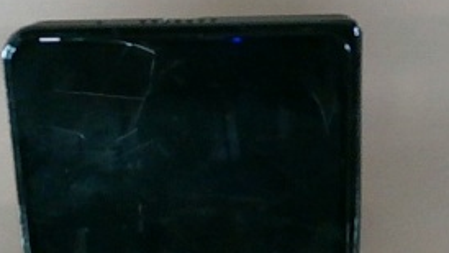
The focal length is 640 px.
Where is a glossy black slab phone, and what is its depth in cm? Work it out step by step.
Pixel: (187, 148)
Edges: (25, 234), (356, 234)
Size in the image = 356 - 25 = 331 px
Actual size ~ 6.7 cm
Distance = focal length * actual size / size in the image = 640 * 6.7 / 331 = 13.0 cm
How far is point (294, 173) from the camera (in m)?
0.123
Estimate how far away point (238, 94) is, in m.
0.121
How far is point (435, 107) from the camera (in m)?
0.218
